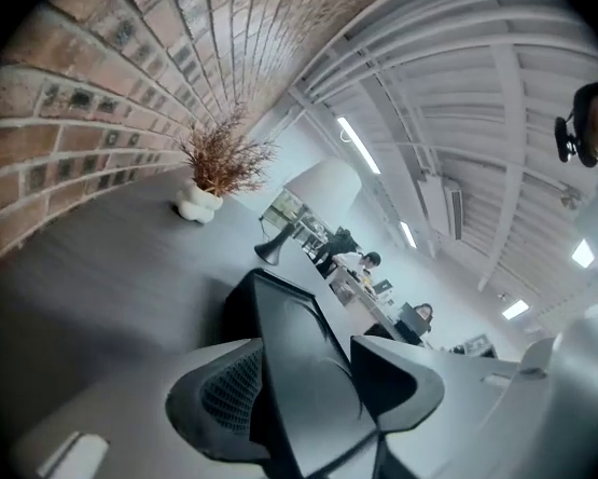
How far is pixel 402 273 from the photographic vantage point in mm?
4042

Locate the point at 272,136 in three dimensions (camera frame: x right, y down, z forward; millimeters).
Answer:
(-536, -2043, 2965)

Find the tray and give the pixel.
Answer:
(278, 310)

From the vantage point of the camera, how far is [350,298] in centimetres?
213.0

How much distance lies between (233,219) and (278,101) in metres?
3.400

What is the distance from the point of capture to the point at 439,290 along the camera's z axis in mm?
3231

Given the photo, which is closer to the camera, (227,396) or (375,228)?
(227,396)

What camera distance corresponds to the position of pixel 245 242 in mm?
497

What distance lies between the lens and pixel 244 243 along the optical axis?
18.98 inches

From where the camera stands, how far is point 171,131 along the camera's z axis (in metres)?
0.476

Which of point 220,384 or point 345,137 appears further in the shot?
point 345,137

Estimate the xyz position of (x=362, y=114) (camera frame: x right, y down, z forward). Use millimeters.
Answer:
(1004, -2041, 2224)

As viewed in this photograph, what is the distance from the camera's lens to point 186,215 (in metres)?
0.335

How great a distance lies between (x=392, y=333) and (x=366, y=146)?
3.132 meters

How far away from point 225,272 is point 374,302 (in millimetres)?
1424

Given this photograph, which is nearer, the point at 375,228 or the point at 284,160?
the point at 284,160

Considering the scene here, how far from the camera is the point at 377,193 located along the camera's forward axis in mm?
3667

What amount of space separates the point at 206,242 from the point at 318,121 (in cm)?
323.9
